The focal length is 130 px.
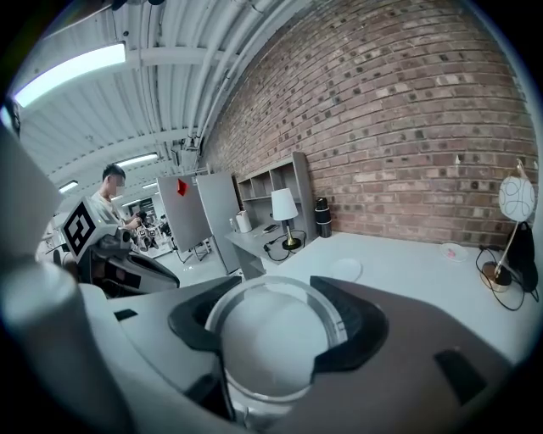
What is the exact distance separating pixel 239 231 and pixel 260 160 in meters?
0.804

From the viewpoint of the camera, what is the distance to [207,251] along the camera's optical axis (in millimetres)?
2847

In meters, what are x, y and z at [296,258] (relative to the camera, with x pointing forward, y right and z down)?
(0.658, 0.119, 0.233)

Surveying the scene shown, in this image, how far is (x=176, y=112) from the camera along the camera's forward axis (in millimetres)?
1662

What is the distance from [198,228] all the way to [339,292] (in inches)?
69.14

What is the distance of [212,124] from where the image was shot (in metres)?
2.095

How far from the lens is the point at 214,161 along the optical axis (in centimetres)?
256.1

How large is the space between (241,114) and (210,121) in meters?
1.210

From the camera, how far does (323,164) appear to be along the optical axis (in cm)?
77.4

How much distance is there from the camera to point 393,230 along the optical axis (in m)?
0.548

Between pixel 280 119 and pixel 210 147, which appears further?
pixel 210 147

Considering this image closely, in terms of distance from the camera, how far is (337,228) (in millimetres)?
839

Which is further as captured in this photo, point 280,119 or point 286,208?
point 280,119

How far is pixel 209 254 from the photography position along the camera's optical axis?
2756 mm

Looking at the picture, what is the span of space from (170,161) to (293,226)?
5034 mm

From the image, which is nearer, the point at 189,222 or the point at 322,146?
the point at 322,146

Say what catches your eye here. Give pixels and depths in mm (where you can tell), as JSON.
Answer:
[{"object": "cup", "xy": [276, 342]}, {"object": "dish", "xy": [345, 269], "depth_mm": 474}]

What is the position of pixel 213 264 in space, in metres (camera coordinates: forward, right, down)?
(2.286, -1.189, 0.972)
